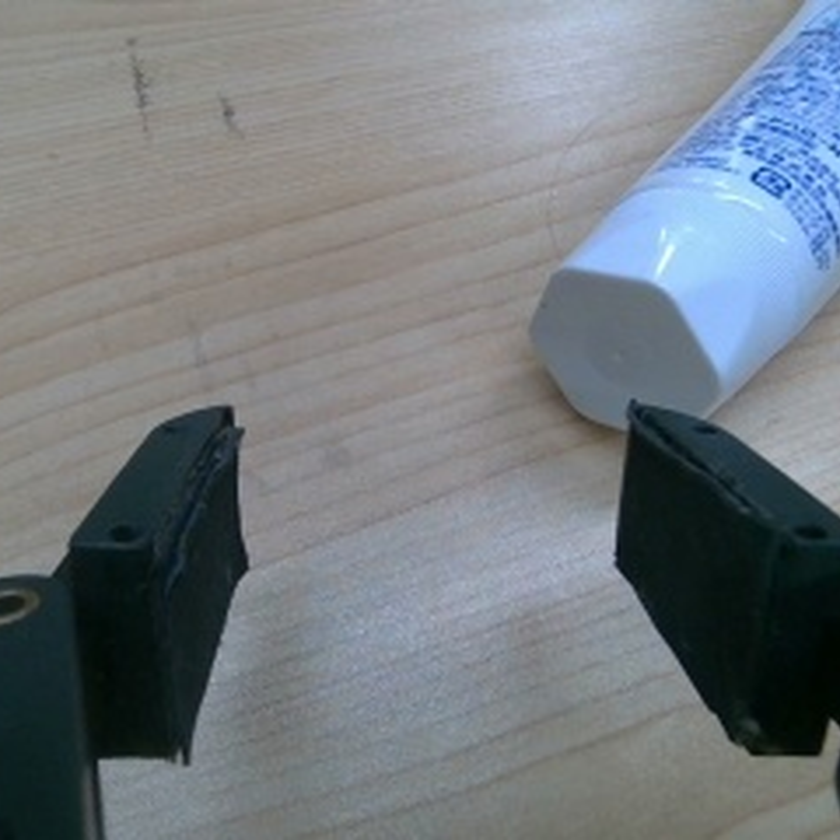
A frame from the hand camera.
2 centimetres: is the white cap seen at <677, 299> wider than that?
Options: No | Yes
Yes
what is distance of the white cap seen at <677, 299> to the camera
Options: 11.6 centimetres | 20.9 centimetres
11.6 centimetres
